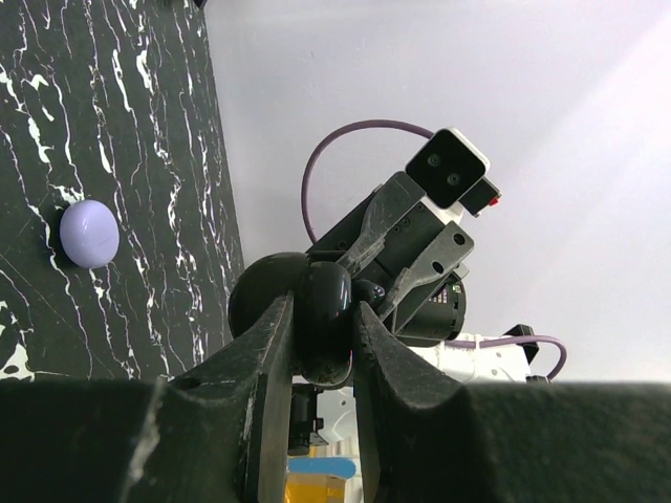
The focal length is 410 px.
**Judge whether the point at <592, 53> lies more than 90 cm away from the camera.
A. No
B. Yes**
A

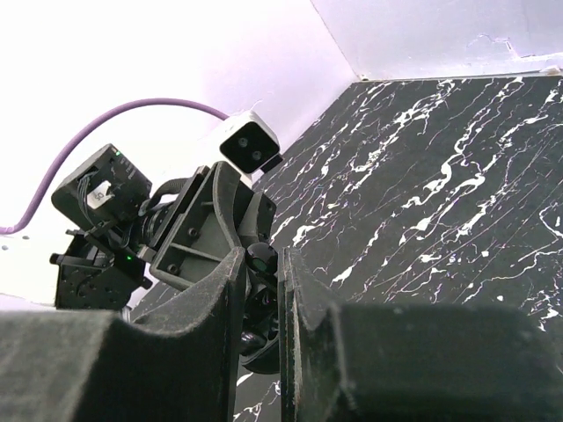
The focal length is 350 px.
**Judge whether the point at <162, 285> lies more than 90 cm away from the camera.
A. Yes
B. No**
B

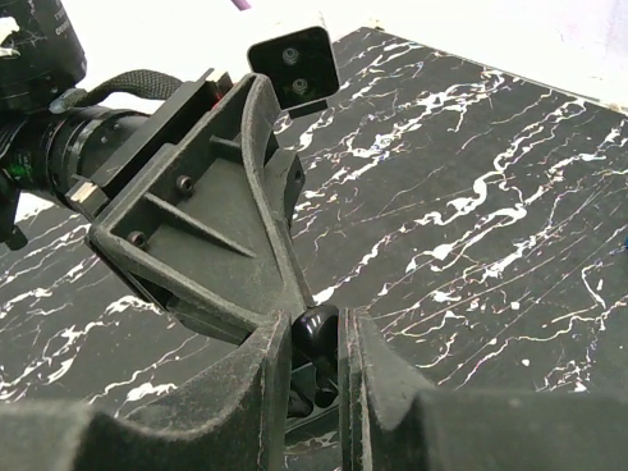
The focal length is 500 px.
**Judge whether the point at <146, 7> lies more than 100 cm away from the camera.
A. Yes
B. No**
B

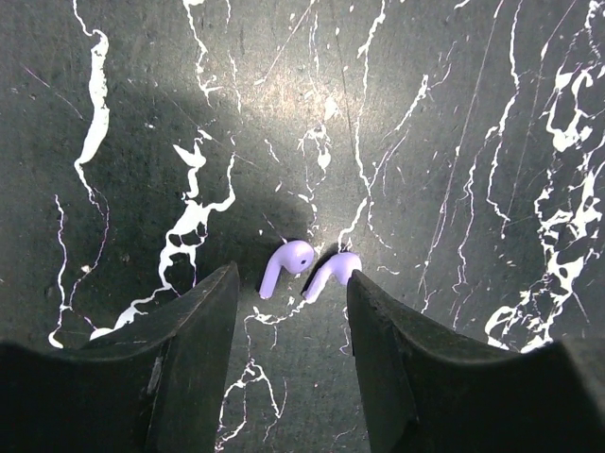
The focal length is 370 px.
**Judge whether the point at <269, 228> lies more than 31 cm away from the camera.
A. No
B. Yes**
A

